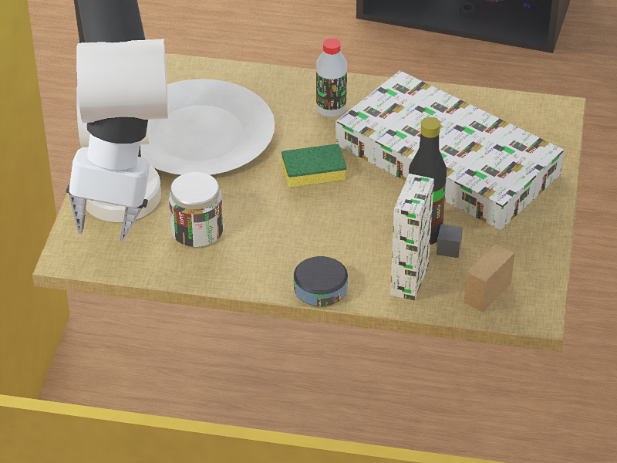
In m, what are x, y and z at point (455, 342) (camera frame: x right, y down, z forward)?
(0.312, 0.235, 3.680)

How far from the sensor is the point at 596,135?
4.18m

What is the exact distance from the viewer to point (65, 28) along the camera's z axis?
177.29 inches

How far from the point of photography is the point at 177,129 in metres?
3.02

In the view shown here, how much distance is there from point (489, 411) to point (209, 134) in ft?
3.04

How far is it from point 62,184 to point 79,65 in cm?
192.8

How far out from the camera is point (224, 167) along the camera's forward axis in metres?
2.93

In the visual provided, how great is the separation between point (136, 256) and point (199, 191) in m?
0.15

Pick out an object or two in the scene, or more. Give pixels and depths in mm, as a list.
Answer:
- bottle (331, 79): 2997 mm
- plate (208, 128): 3023 mm

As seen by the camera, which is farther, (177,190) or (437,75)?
(437,75)

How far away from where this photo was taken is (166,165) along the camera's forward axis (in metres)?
2.93

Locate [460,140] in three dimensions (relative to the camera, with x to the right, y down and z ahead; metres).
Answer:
(0.257, -0.153, 2.918)

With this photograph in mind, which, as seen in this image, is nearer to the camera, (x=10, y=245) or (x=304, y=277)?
(x=304, y=277)

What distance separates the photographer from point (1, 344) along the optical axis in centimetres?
326.8

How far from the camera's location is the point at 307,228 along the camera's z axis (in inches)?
111.79

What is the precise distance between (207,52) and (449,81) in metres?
0.62

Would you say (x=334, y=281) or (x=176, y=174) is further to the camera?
(x=176, y=174)

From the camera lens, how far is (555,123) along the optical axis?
3.04 m
